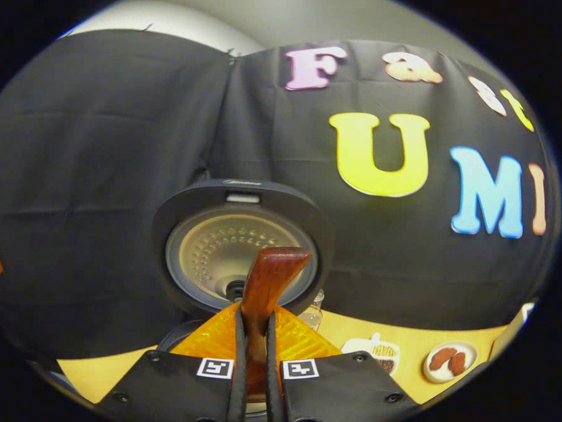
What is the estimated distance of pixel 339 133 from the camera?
0.679 meters

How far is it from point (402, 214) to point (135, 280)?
1.055m

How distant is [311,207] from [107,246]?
0.788 meters

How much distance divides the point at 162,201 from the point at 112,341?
0.817 m

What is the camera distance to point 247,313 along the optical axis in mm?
106

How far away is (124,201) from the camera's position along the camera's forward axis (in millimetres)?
610

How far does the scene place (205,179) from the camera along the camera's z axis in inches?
35.98

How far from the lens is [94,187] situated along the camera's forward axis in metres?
0.499

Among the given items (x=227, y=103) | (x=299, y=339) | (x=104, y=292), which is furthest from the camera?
(x=227, y=103)

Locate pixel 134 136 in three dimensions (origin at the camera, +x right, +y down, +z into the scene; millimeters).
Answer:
(-591, -364, 614)

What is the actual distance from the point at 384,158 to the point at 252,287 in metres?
0.677

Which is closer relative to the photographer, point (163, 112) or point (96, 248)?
point (96, 248)

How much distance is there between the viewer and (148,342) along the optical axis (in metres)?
0.620

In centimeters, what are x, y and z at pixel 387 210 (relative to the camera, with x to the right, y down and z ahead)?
(35.4, -0.7, 59.7)

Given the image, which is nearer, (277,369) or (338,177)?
(277,369)

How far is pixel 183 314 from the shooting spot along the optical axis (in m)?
0.805

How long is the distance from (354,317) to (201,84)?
143.6cm

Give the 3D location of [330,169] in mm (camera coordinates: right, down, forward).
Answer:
(179, -170, 698)

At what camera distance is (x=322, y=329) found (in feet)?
1.650

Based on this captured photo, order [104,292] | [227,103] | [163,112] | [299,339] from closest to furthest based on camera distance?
1. [299,339]
2. [104,292]
3. [163,112]
4. [227,103]

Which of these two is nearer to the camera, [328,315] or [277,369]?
[277,369]

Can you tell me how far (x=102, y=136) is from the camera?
496 mm

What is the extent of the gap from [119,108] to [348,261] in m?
1.140
